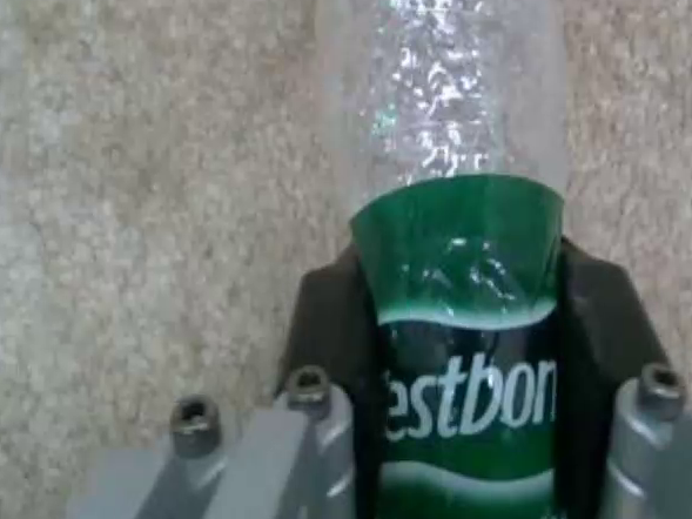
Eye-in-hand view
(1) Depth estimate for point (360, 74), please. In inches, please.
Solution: 4.4 inches
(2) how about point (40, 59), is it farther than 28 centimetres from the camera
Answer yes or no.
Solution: no
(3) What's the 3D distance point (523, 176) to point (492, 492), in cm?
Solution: 4.3 centimetres
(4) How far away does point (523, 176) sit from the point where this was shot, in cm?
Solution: 10.3 centimetres
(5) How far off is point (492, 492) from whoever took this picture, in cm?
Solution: 9.5 centimetres
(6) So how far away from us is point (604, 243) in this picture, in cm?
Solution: 14.6 centimetres
